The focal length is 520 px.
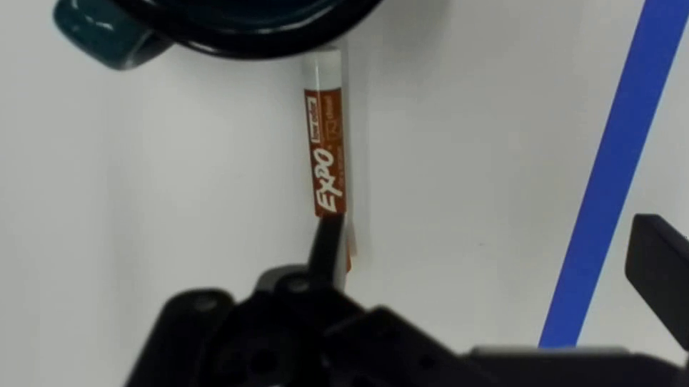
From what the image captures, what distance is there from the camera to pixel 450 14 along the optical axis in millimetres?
235

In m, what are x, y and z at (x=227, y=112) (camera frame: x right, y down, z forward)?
(-0.056, -0.039, 0.256)

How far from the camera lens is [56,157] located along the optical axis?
0.876ft

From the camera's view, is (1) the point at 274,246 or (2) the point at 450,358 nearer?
(2) the point at 450,358

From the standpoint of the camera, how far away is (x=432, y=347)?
0.290ft

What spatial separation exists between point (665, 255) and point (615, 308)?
203mm

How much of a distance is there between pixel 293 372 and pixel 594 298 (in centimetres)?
24.9

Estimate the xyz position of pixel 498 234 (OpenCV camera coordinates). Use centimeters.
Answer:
(8.5, 2.3, 28.5)

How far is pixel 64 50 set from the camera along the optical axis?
245 mm

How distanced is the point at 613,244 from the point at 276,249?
191 mm

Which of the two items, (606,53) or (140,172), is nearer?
(606,53)

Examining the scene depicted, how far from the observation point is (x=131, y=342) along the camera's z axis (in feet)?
1.037

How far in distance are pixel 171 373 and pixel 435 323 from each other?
240 millimetres

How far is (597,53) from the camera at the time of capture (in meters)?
0.241

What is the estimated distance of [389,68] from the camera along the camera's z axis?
0.807ft

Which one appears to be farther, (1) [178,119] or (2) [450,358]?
(1) [178,119]

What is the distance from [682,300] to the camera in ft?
0.411

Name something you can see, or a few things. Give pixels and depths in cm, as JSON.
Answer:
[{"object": "cup", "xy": [269, 48], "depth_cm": 15.8}]
